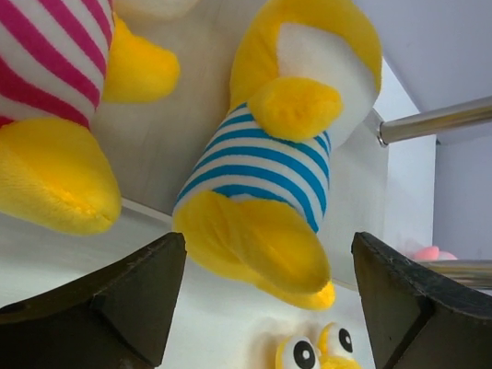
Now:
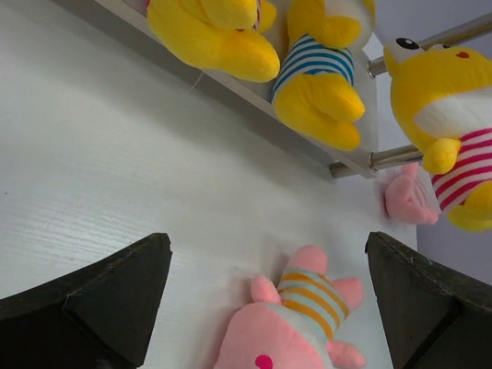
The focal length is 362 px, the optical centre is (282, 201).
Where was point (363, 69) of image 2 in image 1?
[370, 133]
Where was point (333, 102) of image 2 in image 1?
[259, 264]
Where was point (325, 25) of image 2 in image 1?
[272, 94]
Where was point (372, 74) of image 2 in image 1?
[384, 142]
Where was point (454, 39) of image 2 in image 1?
out of view
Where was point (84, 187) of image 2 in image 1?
out of view
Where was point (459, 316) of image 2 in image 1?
on the gripper
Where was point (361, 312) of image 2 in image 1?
out of view
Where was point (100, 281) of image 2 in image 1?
on the gripper
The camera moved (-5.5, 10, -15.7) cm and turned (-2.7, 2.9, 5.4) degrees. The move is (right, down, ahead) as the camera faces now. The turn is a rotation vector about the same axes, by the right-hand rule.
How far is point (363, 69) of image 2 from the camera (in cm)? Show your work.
Same point in image 1: (370, 133)
Lens distortion: small
With the camera's turn undone = (370, 133) rotated by (2.7, -2.9, -5.4) degrees = (344, 109)
Parallax in y = 109 - 69 = 40 px
Pixels from centre = 109 - 201 = -92 px
Depth = (focal length * move down - pixels from centre * move ahead) / parallax = (362 * 10 - (-92) * (-15.7)) / 40 = (3620 - 1444.4) / 40 = 2175.6 / 40 = 54.4 cm
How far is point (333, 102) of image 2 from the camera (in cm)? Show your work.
Same point in image 1: (259, 264)
Lens distortion: small
With the camera's turn undone = (259, 264) rotated by (2.7, -2.9, -5.4) degrees = (246, 250)
Parallax in y = 250 - 102 = 148 px
Pixels from centre = 250 - 201 = 49 px
Depth = (focal length * move down - pixels from centre * move ahead) / parallax = (362 * 10 - 49 * (-15.7)) / 148 = (3620 - (-769.3)) / 148 = 4389.3 / 148 = 29.7 cm
